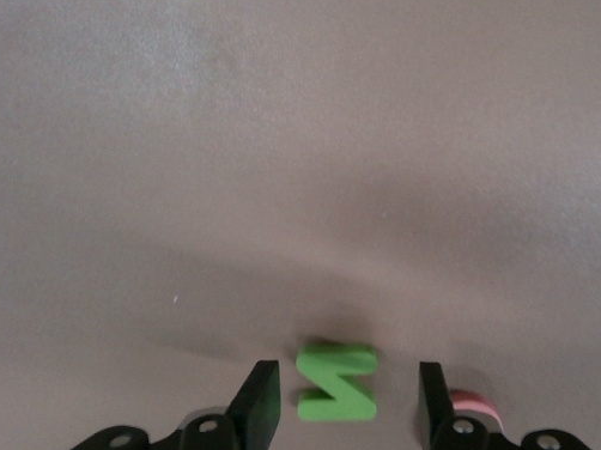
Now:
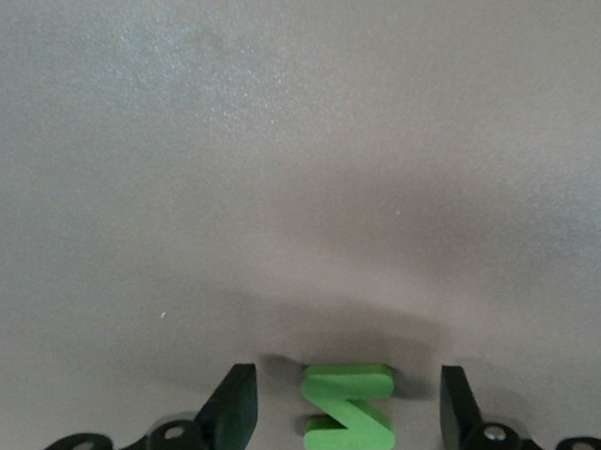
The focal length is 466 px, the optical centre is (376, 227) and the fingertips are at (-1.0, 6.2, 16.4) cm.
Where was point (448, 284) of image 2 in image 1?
[425, 277]
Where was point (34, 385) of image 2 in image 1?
[60, 358]
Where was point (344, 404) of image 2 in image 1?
[334, 378]
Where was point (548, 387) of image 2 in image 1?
[508, 366]
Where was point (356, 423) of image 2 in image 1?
[343, 395]
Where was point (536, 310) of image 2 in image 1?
[499, 300]
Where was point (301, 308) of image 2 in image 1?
[298, 295]
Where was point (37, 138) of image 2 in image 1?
[67, 140]
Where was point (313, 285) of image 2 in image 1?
[309, 275]
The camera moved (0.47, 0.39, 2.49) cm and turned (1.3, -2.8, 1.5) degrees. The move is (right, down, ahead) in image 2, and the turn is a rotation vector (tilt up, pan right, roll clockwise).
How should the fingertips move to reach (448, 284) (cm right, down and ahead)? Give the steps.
In image 1: (425, 277)
Lens distortion: small
Without the rotation = (425, 277) rotated by (-1.3, 2.8, -1.5) degrees = (450, 286)
Parallax in x = 450 − 448 = 2 px, too small to triangulate
Depth ≈ 15.9 cm
Right of the camera = (x − centre x) × depth / focal length = (448 − 376) × 15.9 / 466 = 2.5 cm
Down from the camera = (y − centre y) × depth / focal length = (284 − 227) × 15.9 / 466 = 1.9 cm
From the fingertips = (right, down, depth) − fingertips = (2.5, 1.9, 15.9) − (-1.0, 6.2, 16.4) = (3.5, -4.3, -0.5) cm
Would the fingertips close on that exact spot? no
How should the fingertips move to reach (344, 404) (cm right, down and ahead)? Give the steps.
In image 1: (334, 378)
Lens distortion: small
Without the rotation = (334, 378) rotated by (-1.3, 2.8, -1.5) degrees = (361, 390)
Parallax in x = 361 − 344 = 17 px
Pixels from centre = 361 − 376 = -15 px
Depth = (focal length × move right − pixels from centre × move ahead) / parallax = (466 × 0.47 − (-15) × 2.49) / 17 = (219.02 − (-37.35)) / 17 = 256.37 / 17 = 15.1 cm
Right of the camera = (x − centre x) × depth / focal length = (344 − 376) × 15.1 / 466 = -1.0 cm
Down from the camera = (y − centre y) × depth / focal length = (404 − 227) × 15.1 / 466 = 5.7 cm
From the fingertips = (right, down, depth) − fingertips = (-1.0, 5.7, 15.1) − (-1.0, 6.2, 16.4) = (0.0, -0.5, -1.3) cm
Would the fingertips close on that exact spot? yes
